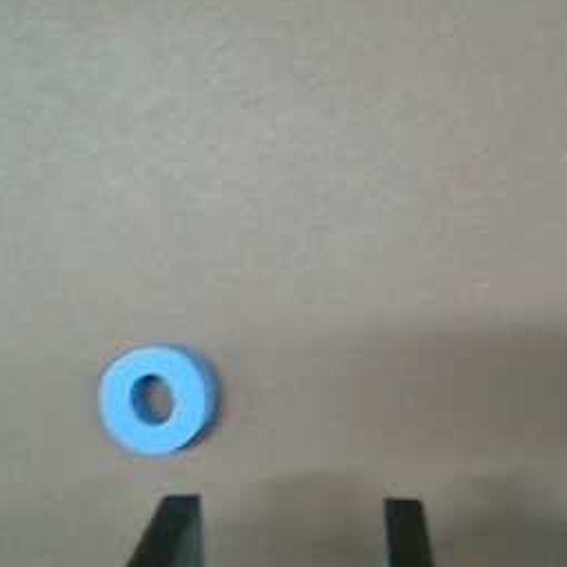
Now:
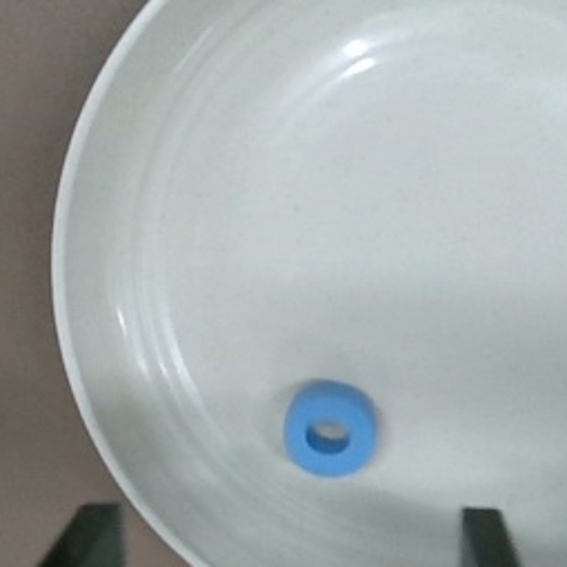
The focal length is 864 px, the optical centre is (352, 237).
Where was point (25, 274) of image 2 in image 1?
out of view
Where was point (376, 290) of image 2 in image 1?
out of view
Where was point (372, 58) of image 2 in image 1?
out of view
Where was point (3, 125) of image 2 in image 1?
out of view
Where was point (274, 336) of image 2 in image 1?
out of view
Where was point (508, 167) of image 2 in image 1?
out of view
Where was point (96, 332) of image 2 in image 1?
out of view
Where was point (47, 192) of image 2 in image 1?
out of view
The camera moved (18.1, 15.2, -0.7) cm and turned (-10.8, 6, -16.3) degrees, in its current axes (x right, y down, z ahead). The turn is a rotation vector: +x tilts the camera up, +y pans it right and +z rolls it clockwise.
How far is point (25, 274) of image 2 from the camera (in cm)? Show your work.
Match in image 1: out of view, so can't triangulate
Estimated depth ≈ 23.5 cm
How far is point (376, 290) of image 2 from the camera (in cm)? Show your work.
Match in image 1: out of view, so can't triangulate
Estimated depth ≈ 22.9 cm
